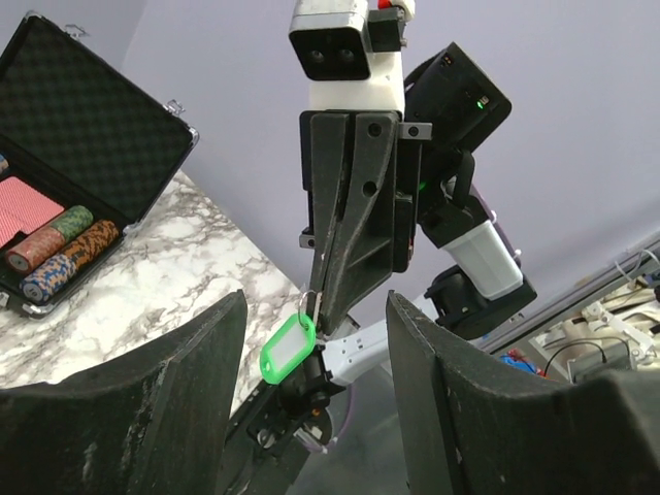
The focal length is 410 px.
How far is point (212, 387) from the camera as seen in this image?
4.20 inches

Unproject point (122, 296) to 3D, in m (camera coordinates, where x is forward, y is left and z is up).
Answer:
(0.658, 0.345, -0.072)

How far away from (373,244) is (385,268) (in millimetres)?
23

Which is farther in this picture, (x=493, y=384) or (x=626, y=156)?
(x=626, y=156)

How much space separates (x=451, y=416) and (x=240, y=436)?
0.65m

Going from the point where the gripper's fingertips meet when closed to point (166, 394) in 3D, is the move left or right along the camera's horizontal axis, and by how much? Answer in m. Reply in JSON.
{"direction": "left", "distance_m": 0.026}

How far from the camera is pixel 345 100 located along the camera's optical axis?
0.24 m

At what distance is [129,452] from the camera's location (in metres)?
0.06

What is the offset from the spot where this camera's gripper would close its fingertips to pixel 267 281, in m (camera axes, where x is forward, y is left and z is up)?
(0.750, 0.138, -0.045)

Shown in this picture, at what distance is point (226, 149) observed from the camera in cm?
93.2

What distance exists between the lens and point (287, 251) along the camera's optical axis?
977 millimetres

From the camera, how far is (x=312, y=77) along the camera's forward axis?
24.9 centimetres

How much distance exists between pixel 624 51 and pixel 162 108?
2.360 ft

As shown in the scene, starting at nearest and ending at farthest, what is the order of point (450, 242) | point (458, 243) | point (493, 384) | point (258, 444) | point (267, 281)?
point (493, 384)
point (450, 242)
point (458, 243)
point (258, 444)
point (267, 281)

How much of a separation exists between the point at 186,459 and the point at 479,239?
0.39 m

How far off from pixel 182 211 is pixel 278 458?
0.53m

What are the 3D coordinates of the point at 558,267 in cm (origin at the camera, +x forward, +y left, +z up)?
(75.3, -42.4, -2.8)

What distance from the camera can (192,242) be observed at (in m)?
0.83

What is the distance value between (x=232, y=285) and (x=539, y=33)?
69.7 cm

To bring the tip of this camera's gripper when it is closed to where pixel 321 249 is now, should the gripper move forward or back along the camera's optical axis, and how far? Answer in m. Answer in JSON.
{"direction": "forward", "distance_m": 0.069}

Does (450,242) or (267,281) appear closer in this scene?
(450,242)

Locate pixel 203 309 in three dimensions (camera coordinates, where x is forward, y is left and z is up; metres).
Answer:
(0.744, 0.238, -0.106)

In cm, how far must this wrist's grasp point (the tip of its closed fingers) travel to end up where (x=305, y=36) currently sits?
15.3

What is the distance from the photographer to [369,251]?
23.9 cm

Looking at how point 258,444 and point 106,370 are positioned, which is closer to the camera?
point 106,370

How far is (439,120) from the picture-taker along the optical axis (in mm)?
294

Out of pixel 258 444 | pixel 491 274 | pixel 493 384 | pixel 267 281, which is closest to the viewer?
pixel 493 384
